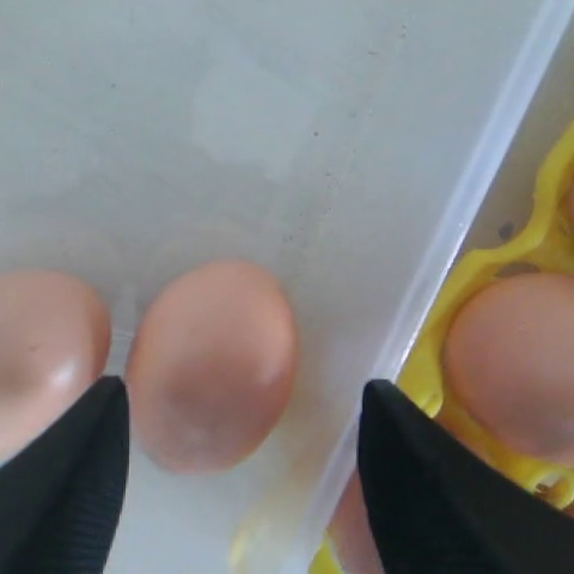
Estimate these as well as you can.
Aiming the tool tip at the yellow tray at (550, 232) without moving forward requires 71 millimetres to the right and 30 millimetres up.
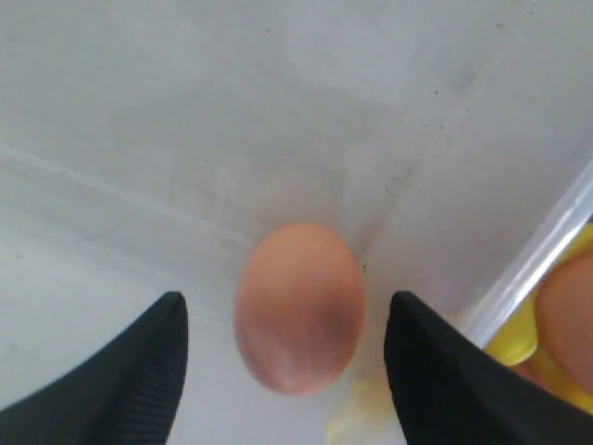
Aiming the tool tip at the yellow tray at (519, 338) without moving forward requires 64 millimetres to the right and 9 millimetres down.
